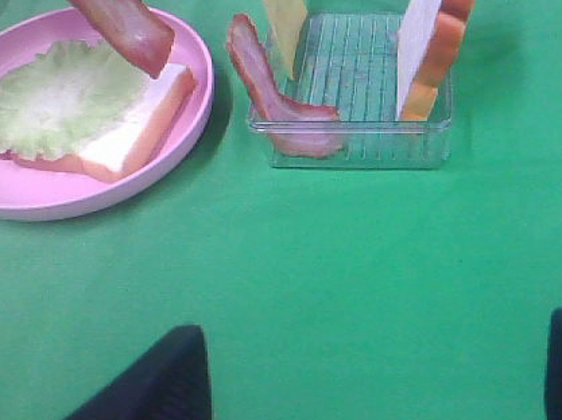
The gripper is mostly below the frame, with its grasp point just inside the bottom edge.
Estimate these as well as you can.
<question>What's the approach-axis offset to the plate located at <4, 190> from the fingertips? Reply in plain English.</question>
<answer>The forward offset of the plate located at <4, 190> from the gripper's fingertips along the approach axis is 13.3 inches.</answer>
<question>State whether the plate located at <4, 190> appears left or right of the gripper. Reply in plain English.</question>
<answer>Horizontally, the plate located at <4, 190> is offset from the gripper to the left.</answer>
